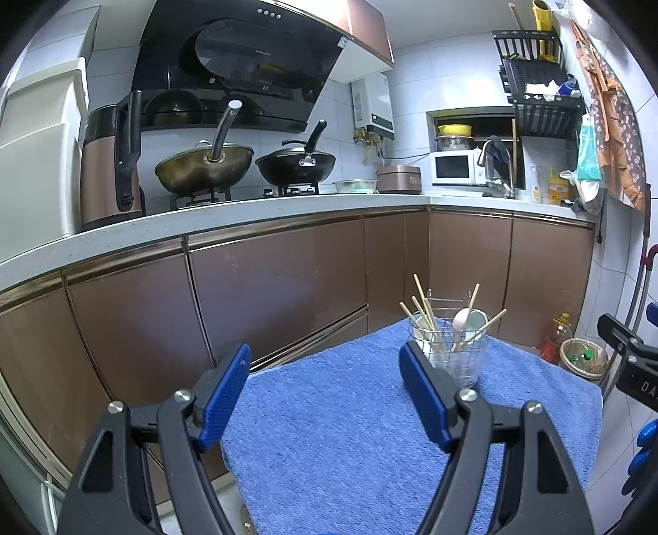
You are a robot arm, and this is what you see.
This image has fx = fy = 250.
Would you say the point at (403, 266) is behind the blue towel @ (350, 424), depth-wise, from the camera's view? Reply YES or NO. YES.
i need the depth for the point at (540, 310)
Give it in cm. Roughly 86.6 cm.
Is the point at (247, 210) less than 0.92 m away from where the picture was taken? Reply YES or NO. YES.
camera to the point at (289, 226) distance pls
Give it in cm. Roughly 58.4 cm.
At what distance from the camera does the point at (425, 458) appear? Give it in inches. Roughly 10.1 in.
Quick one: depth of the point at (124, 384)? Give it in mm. Roughly 333 mm.
